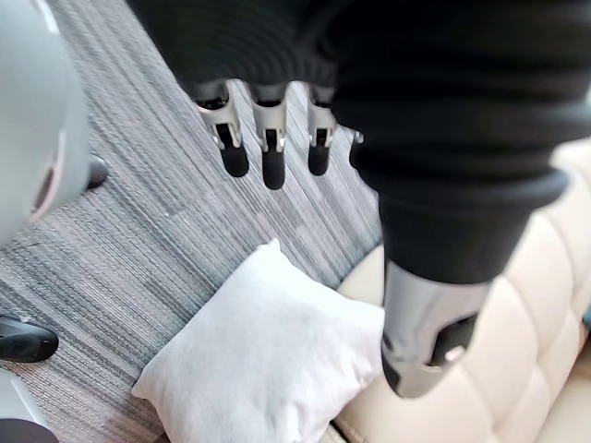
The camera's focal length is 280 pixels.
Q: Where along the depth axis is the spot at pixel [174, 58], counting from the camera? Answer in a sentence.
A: It's roughly 74 mm from the lens.
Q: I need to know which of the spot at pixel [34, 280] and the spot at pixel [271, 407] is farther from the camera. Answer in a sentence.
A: That would be the spot at pixel [34, 280].
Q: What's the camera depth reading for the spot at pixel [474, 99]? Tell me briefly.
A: Around 47 mm.
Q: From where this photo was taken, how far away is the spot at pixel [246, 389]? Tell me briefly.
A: Somewhere near 404 mm.
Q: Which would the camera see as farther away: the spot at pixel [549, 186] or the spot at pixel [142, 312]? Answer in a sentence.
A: The spot at pixel [142, 312] is deeper.
